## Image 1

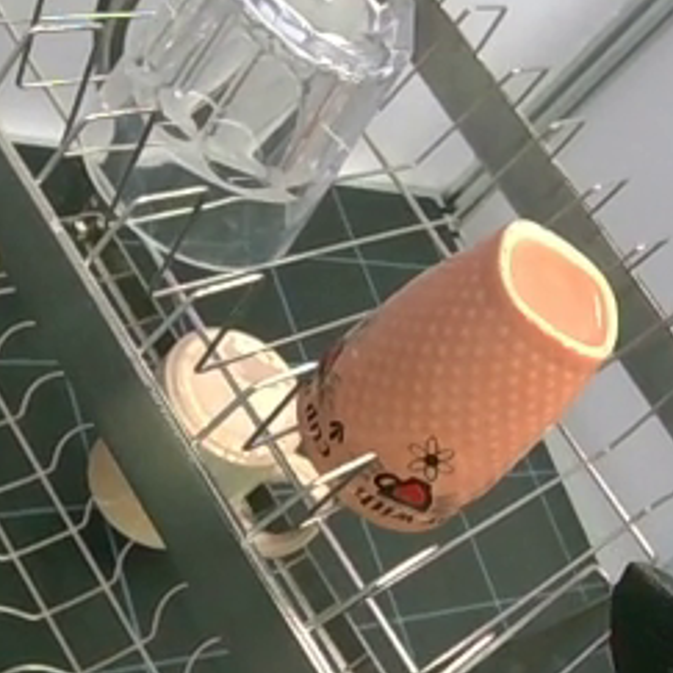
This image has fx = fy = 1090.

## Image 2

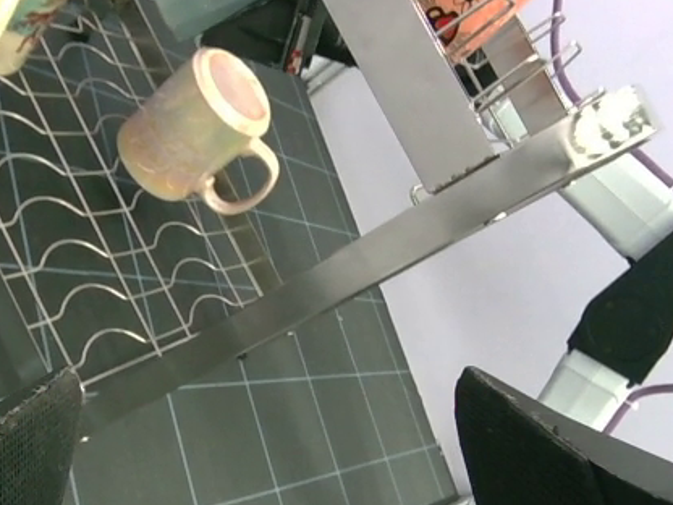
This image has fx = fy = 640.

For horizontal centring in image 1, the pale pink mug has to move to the left.
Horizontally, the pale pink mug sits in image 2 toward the left.
